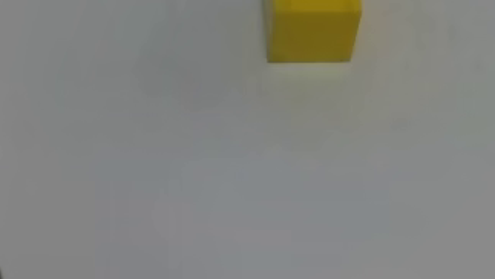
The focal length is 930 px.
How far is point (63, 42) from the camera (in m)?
0.440
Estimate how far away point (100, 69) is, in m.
0.432
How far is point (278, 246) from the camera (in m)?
0.385
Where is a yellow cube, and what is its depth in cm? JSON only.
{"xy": [310, 3], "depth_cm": 41.2}
